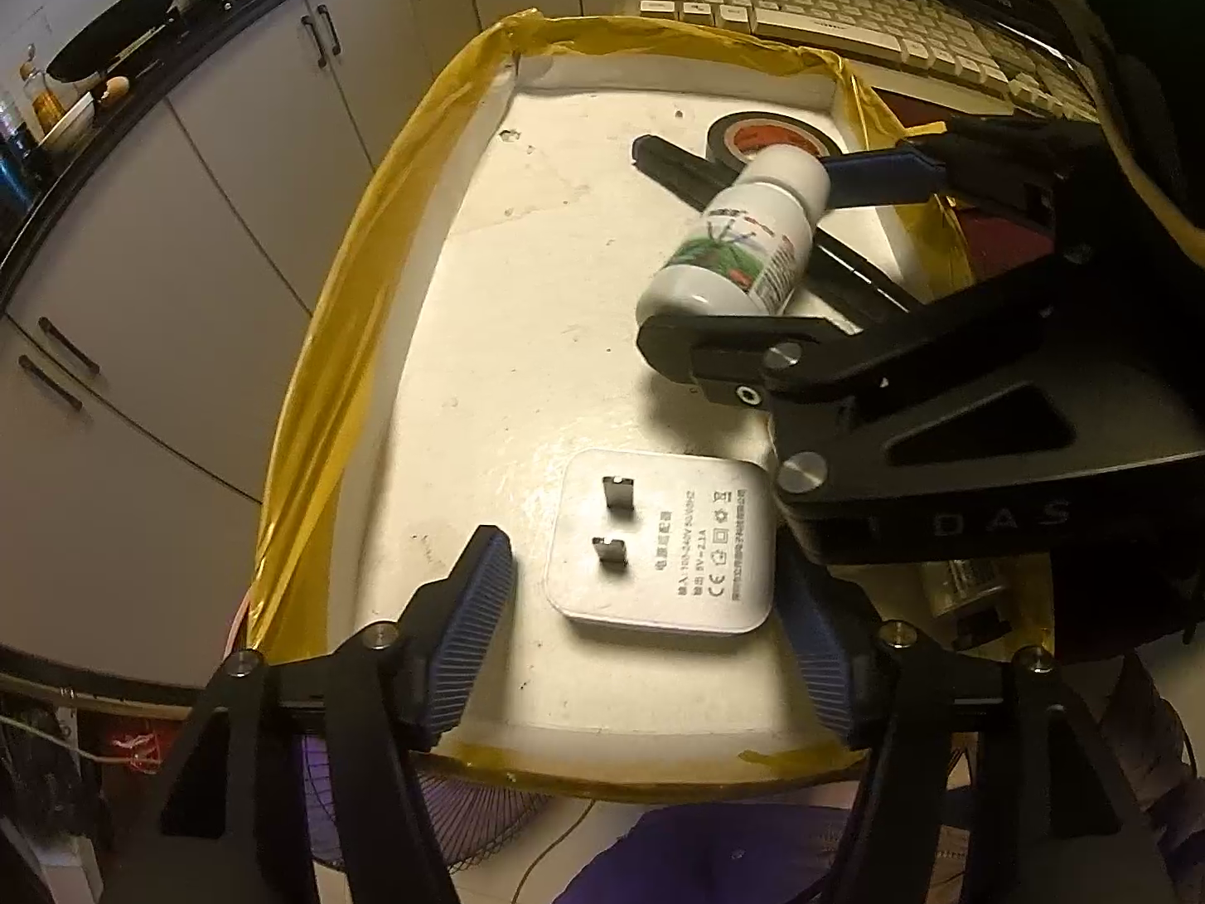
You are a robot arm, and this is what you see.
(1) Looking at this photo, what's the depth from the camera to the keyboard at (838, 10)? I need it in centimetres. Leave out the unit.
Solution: 26.3
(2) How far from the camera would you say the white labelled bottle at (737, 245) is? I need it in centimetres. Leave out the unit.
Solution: 11.7
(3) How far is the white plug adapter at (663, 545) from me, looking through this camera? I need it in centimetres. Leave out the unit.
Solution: 10.2
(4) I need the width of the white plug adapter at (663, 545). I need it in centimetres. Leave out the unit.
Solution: 4.7
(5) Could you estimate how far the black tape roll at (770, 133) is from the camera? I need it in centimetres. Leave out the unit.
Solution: 20.1
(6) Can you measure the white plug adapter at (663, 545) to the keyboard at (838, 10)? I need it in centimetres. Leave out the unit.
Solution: 37.2
